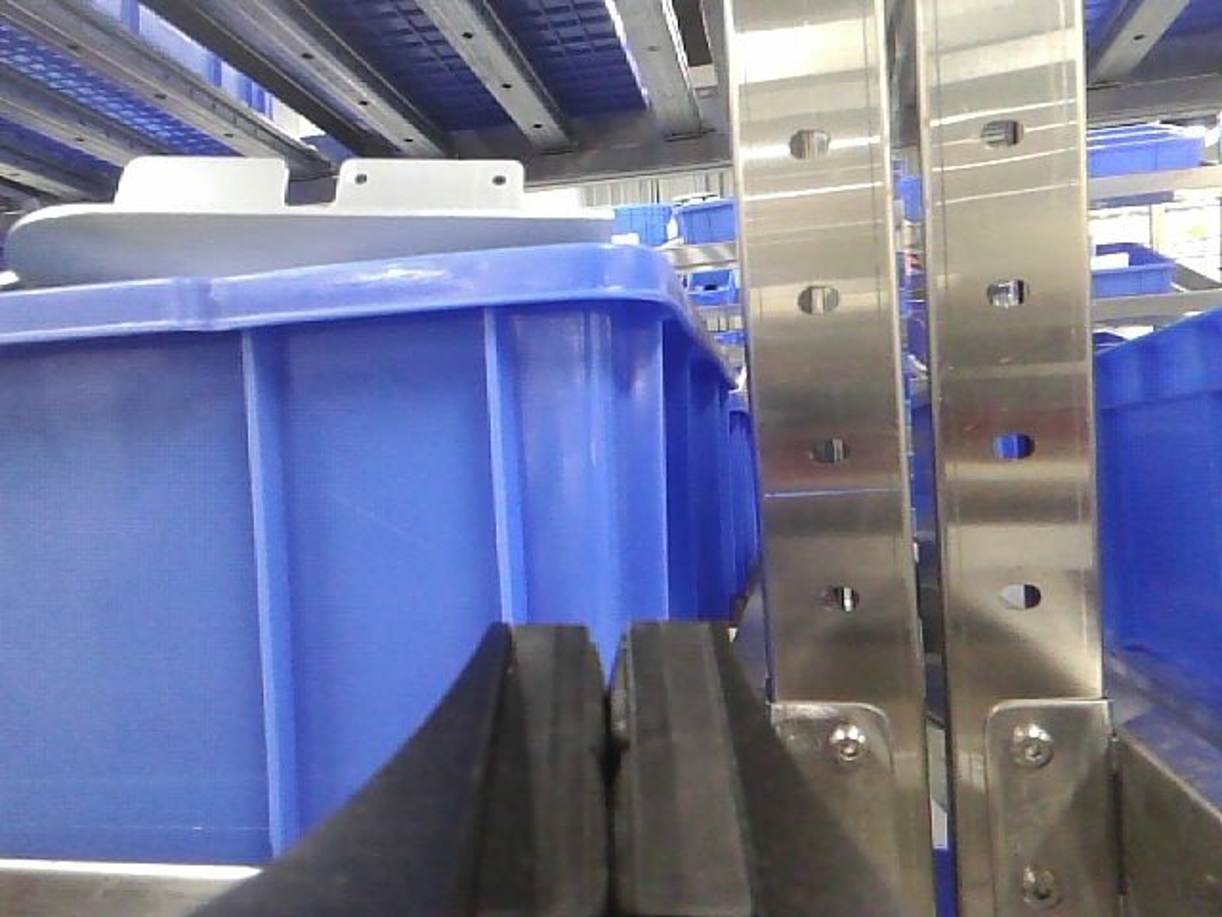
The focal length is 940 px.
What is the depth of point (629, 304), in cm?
25.5
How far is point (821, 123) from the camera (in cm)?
29.2
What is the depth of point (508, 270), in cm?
24.2
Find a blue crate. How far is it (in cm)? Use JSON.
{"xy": [287, 482], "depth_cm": 26.5}
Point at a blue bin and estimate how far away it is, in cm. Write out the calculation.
Location: (1159, 381)
Edge pixels: (1158, 333), (1158, 665)
Size in pixels = 665 - 333 = 332 px
Physical size ~ 15.7 cm
Distance from the camera = focal length * physical size / size in pixels = 940 * 15.7 / 332 = 44.5 cm
